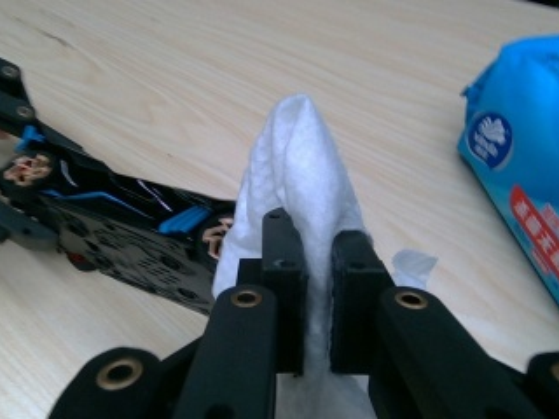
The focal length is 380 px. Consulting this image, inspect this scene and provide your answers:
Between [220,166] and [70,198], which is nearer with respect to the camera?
[70,198]

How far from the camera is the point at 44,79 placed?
11.95 inches

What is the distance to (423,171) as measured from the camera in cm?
23.7

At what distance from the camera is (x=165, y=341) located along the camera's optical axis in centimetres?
17.0

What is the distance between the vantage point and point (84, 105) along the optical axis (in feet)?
0.921

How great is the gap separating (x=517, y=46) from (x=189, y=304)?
0.699 feet

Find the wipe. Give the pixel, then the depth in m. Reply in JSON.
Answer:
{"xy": [301, 175], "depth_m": 0.095}

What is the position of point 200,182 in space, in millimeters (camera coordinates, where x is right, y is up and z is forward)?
(-49, 17, 231)

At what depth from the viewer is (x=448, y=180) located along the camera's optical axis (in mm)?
232

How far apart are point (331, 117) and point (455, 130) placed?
84 millimetres

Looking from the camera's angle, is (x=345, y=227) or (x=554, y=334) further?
(x=554, y=334)

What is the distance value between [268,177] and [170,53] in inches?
10.51

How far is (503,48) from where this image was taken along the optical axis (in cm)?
20.5

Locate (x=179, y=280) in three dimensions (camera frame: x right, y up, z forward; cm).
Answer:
(-4.2, -2.9, 15.6)

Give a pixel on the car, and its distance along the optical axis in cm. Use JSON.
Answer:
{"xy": [116, 229], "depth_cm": 14.2}

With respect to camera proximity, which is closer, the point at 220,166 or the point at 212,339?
the point at 212,339

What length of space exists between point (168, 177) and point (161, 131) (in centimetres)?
4.5

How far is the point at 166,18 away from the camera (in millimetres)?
370

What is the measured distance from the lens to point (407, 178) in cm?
23.2
